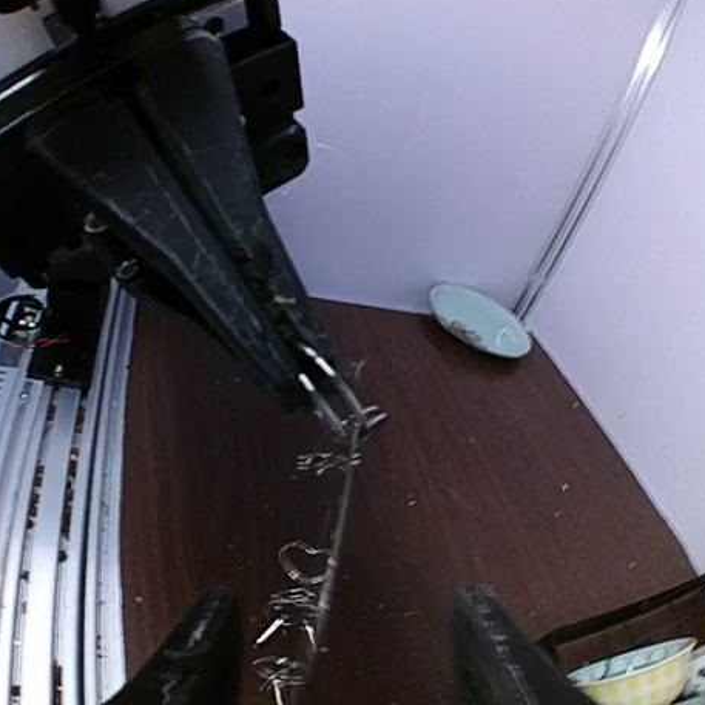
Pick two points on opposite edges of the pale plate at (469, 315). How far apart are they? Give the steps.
True size ~ 19.5 cm
Opposite edges: (429, 297), (530, 347)
Size in pixels = sqrt((530 - 429)**2 + (347 - 297)**2) = 113 px
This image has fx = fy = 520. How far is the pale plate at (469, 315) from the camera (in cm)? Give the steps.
Distance from the camera = focal length * true size / size in pixels = 520 * 19.5 / 113 = 89.7 cm
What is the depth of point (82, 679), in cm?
27.4
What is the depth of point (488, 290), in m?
0.960
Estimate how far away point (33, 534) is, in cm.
34.7
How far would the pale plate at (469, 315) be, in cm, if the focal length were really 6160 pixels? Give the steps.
Distance from the camera = focal length * true size / size in pixels = 6160 * 19.5 / 113 = 1063.0 cm
